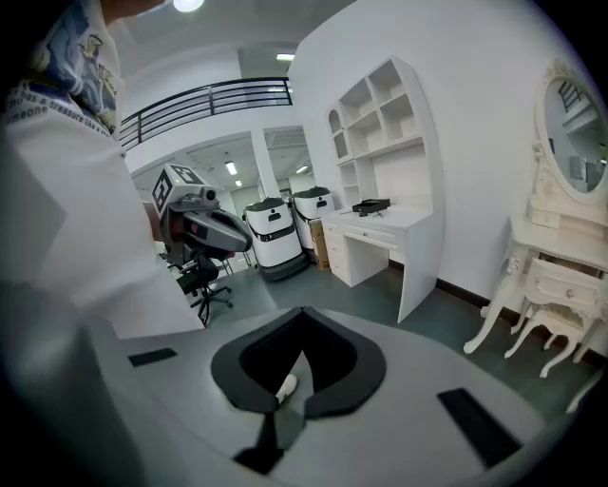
### What's the camera's distance to point (244, 165)? Tell me briefly.
Point (244, 165) sits about 13.3 feet away.

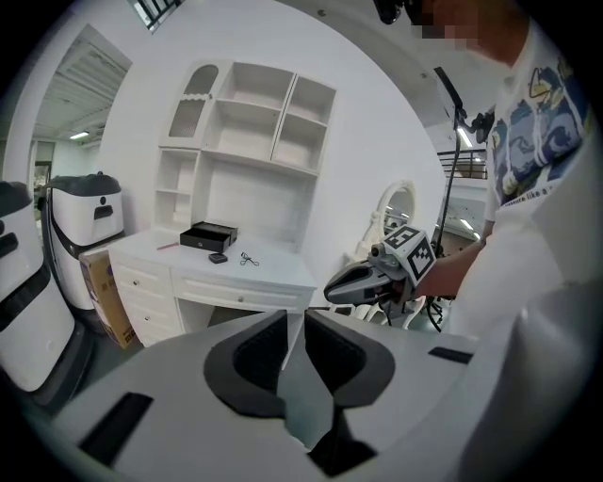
### What's the camera's distance to point (230, 245)? Tell me briefly.
Point (230, 245) sits about 2.5 feet away.

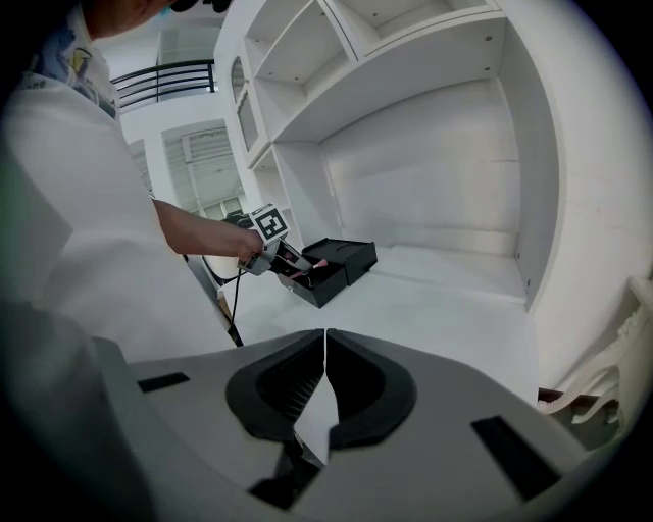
### What's the camera's distance to point (245, 291)? Tell me briefly.
Point (245, 291) sits about 1.8 feet away.

